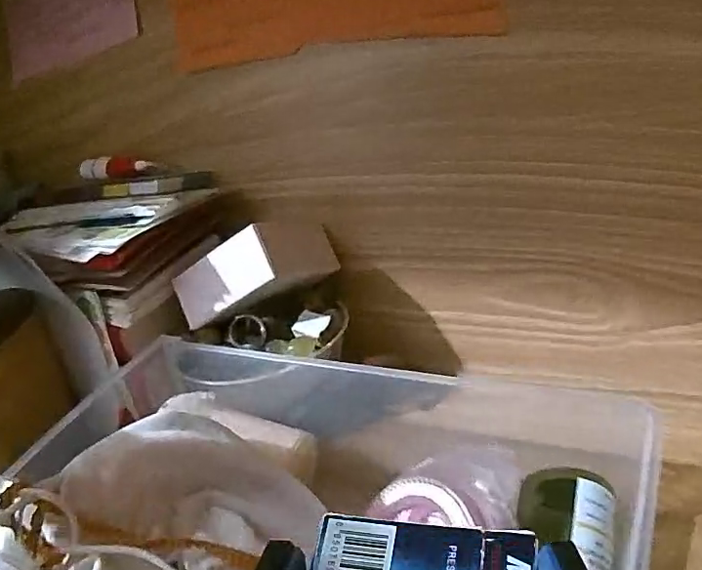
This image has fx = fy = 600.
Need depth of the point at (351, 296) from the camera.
I'd say 39.0 cm.
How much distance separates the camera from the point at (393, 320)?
Depth: 38.3 cm.
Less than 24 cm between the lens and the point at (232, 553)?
Yes.
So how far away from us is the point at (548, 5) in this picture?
Estimated at 27.0 cm.
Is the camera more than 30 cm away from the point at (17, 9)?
Yes.
